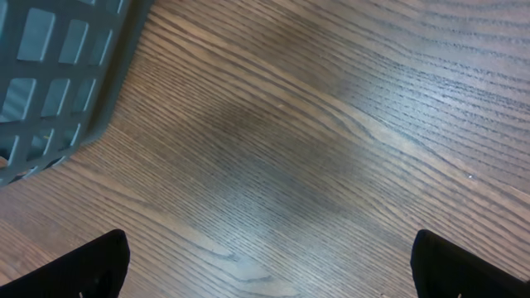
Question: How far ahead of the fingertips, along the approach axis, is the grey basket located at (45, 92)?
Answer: 7.8cm.

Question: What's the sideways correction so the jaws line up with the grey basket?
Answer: 12.5cm to the left.

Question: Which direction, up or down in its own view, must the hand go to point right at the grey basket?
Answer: Up.

